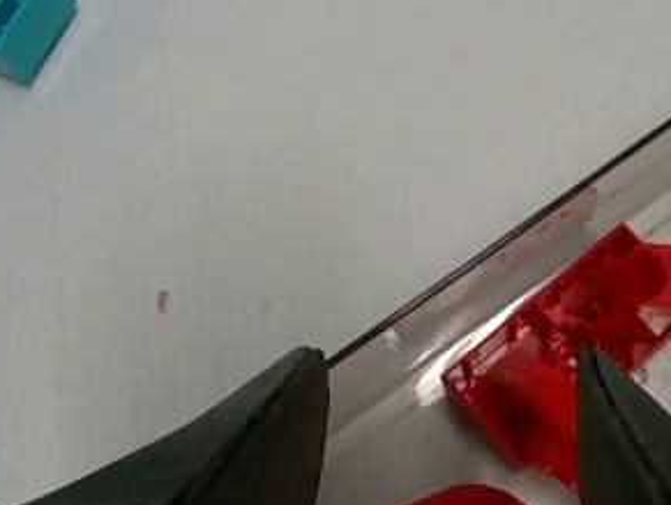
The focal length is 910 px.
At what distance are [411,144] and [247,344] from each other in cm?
7.7

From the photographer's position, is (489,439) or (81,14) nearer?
(489,439)

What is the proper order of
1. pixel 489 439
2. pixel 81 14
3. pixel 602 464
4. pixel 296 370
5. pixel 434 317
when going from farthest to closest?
pixel 81 14 > pixel 489 439 > pixel 434 317 > pixel 296 370 > pixel 602 464

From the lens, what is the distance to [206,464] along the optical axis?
0.097 m

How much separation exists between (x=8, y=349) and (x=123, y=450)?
0.046 metres

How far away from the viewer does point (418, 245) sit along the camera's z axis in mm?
265

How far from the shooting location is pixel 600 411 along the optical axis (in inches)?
4.49

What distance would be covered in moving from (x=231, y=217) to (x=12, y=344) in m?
0.071

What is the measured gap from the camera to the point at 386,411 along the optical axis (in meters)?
0.251

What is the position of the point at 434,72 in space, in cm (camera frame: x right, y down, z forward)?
(3.1, -5.6, 28.2)

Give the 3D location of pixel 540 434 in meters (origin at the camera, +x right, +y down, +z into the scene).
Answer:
(0.048, 0.043, 0.207)

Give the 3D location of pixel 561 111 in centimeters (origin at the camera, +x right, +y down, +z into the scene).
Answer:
(6.9, -4.3, 27.2)

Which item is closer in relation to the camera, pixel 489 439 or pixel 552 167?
pixel 489 439

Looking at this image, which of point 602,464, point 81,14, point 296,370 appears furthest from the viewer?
point 81,14

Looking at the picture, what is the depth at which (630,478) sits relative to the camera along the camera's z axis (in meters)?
0.091

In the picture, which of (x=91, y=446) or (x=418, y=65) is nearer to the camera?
(x=91, y=446)

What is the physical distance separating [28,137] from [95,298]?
58 mm

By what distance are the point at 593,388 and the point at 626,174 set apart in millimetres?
105

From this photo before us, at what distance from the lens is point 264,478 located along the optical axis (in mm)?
110

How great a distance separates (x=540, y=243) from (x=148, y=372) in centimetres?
11.8

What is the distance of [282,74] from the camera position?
29.0 cm

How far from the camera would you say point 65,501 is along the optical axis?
0.090 metres

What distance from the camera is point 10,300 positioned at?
0.914 feet
